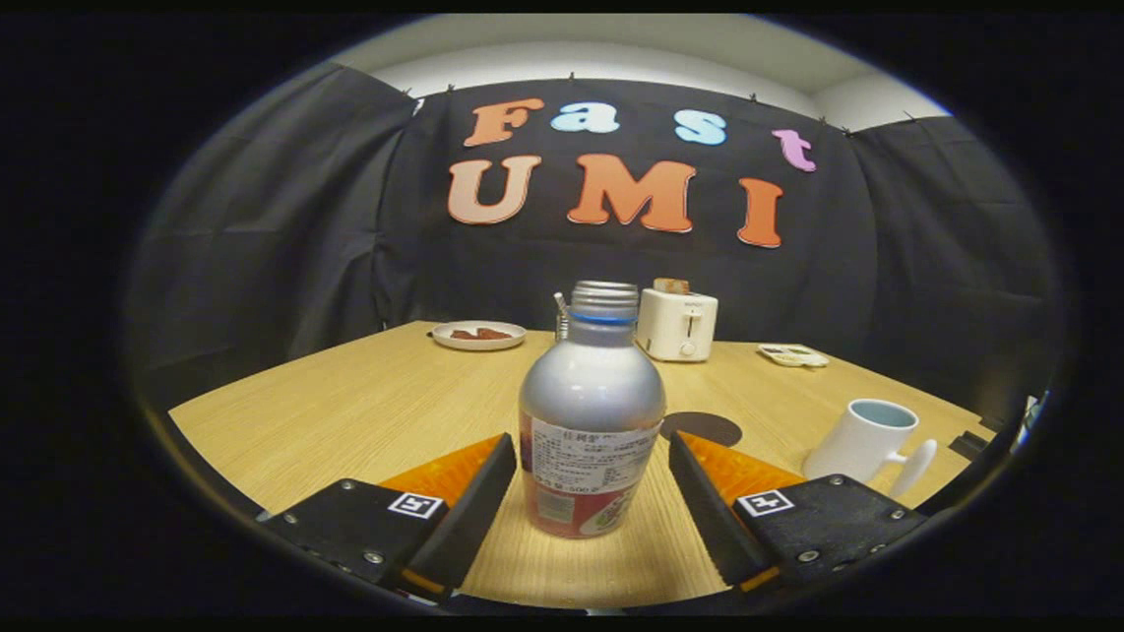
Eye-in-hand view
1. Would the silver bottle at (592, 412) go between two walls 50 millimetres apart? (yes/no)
No
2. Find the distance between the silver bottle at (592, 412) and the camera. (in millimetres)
130 millimetres
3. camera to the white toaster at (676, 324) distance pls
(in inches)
23.1 inches
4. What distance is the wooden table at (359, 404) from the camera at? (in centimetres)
30.7 centimetres
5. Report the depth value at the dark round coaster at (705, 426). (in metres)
0.337 metres
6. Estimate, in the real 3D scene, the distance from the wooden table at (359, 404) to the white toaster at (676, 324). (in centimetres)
53.5 centimetres
